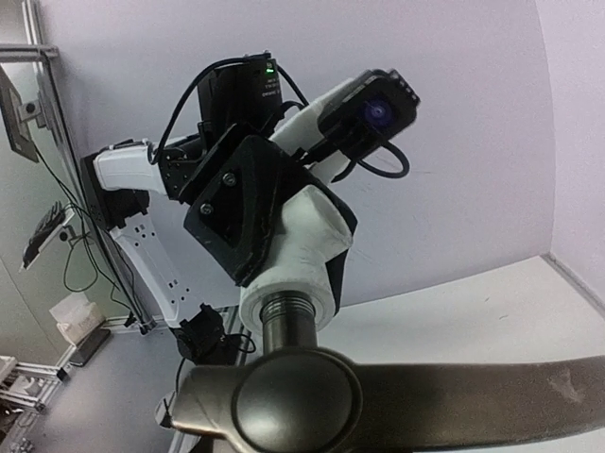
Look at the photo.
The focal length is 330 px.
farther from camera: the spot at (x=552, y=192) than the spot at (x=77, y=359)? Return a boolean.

false

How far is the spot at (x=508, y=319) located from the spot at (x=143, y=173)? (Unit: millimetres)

Around 644 mm, point to point.

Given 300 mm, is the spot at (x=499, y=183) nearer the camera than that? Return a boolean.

false

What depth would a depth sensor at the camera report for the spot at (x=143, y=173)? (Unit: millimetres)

Looks like 345 mm.

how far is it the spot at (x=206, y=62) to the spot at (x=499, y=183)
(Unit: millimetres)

Approximately 640 mm.

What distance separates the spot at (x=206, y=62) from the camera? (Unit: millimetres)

The depth is 539 mm.

